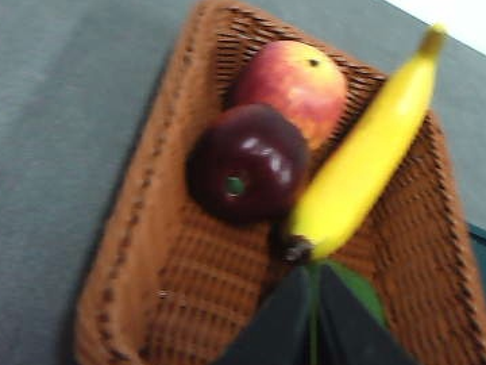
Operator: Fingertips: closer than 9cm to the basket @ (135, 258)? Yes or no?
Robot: no
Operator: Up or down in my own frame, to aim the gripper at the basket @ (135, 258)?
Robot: down
